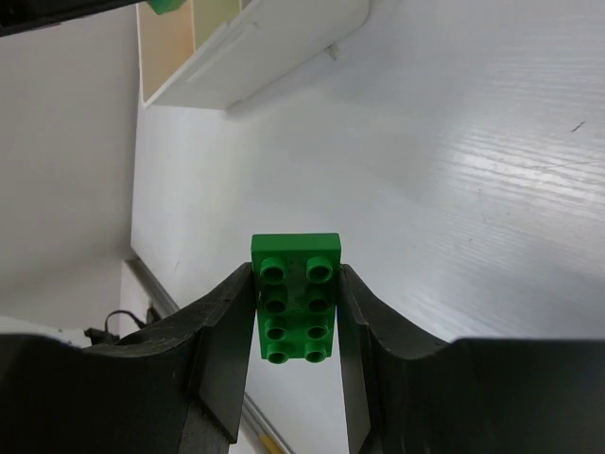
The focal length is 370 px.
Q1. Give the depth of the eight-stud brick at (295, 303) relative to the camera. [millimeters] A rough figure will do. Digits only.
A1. 141

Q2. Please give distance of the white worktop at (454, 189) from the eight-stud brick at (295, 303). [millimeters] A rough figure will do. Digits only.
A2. 143

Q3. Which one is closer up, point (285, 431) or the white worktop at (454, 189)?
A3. white worktop at (454, 189)

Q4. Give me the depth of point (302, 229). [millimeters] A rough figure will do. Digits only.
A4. 352

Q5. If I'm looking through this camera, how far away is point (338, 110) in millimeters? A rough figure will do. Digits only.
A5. 310

